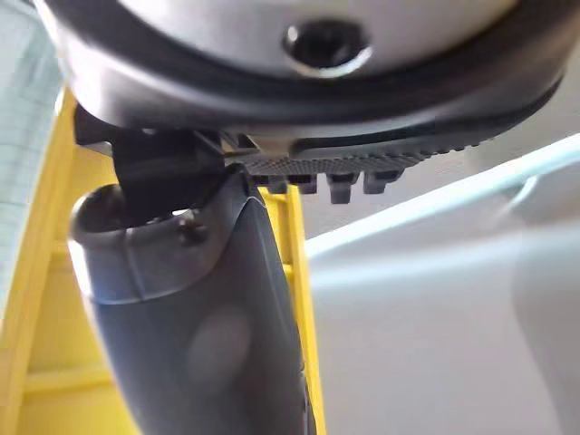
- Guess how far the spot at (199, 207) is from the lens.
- 6.2 cm
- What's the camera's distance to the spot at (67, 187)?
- 14.8 cm
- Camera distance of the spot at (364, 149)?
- 6.6 cm
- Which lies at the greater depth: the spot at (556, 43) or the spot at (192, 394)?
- the spot at (192, 394)
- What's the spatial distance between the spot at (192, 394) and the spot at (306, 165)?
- 6.8 cm
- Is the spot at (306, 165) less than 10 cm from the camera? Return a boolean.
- true
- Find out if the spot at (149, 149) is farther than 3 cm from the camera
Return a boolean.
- true
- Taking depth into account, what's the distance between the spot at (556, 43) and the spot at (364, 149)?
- 4.0 cm
